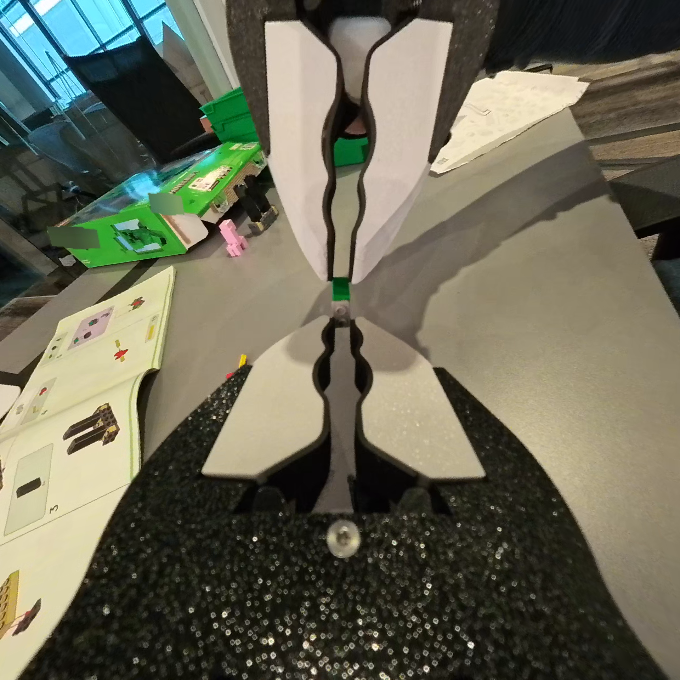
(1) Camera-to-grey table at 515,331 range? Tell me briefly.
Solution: Its depth is about 18.6 cm.
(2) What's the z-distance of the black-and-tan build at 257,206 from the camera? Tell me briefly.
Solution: It's roughly 39.6 cm from the lens.
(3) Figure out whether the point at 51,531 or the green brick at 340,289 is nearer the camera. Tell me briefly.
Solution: The green brick at 340,289, by the look of it.
